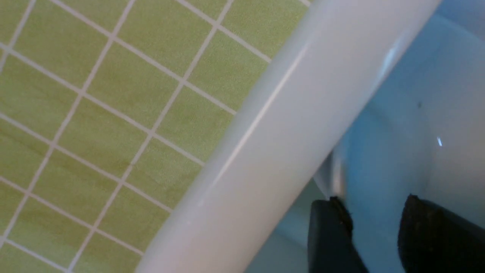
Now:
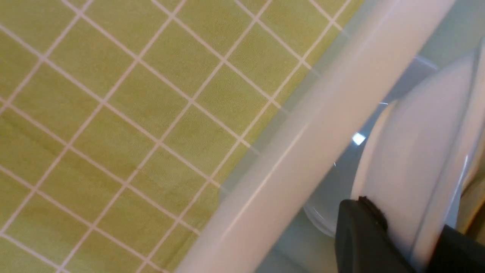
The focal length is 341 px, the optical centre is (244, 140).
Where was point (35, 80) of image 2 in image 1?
[6, 75]
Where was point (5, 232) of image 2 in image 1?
[7, 237]
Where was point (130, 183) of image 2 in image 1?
[126, 181]
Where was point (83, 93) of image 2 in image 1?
[58, 84]
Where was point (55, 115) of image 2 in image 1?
[33, 113]
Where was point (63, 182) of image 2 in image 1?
[55, 185]
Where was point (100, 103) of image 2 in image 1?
[79, 94]
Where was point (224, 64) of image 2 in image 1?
[218, 30]
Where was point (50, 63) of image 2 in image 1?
[16, 54]
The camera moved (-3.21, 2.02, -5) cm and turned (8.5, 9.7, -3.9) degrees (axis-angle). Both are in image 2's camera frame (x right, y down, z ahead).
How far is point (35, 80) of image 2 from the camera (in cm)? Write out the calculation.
In image 1: (6, 75)
Lens distortion: small
Without the rotation = (6, 75) rotated by (-8.5, -9.7, 3.9) degrees = (-81, 101)
Parallax in x = -81 - 35 = -116 px
Pixels from centre = -81 - 244 = -325 px
Depth = (focal length * move right - pixels from centre * move ahead) / parallax = (341 * (-3.21) - (-325) * (-5)) / (-116) = (-1094.61 - 1625) / (-116) = -2719.61 / (-116) = 23.4 cm
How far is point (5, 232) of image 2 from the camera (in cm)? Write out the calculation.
In image 1: (7, 237)
Lens distortion: small
Without the rotation = (7, 237) rotated by (-8.5, -9.7, 3.9) degrees = (-119, 293)
Parallax in x = -119 - 5 = -124 px
Pixels from centre = -119 - 244 = -363 px
Depth = (focal length * move right - pixels from centre * move ahead) / parallax = (341 * (-3.21) - (-363) * (-5)) / (-124) = (-1094.61 - 1815) / (-124) = -2909.61 / (-124) = 23.5 cm
